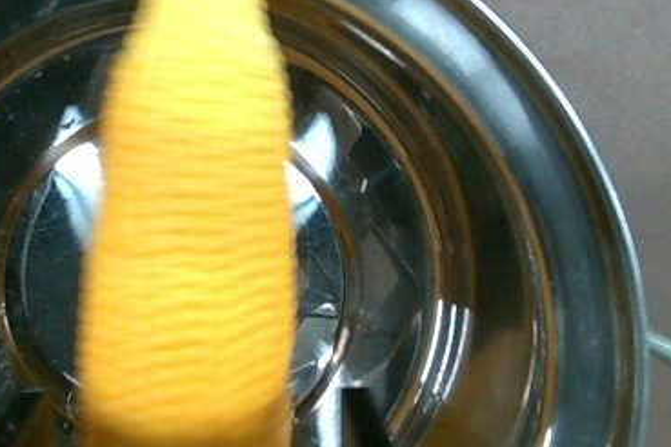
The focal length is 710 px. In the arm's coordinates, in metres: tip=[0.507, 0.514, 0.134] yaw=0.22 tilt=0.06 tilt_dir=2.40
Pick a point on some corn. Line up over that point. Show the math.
Corn: pixel (188, 248)
Spot straight below the gripper: (196, 415)
Error right in the picture ≈ 0.000 m
Error up in the picture ≈ 0.042 m
Picture right, in the arm's axes = (cos(yaw), sin(yaw)) = (cos(0.22), sin(0.22)) = (0.976, 0.218)
Picture up, in the arm's axes = (-sin(yaw), cos(yaw)) = (-0.218, 0.976)
Move = error right × picture right + error up × picture up = 0.000 × (0.976, 0.218) + 0.042 × (-0.218, 0.976) = (-0.009, 0.041) m
Target = tip + move = (0.507, 0.514) + (-0.009, 0.041) = (0.498, 0.555) m
Distance to move = √((-0.009)² + 0.041²) = 0.042 m
Already lined up (within 0.02 m)? 0.042 ≥ 0.02, so no
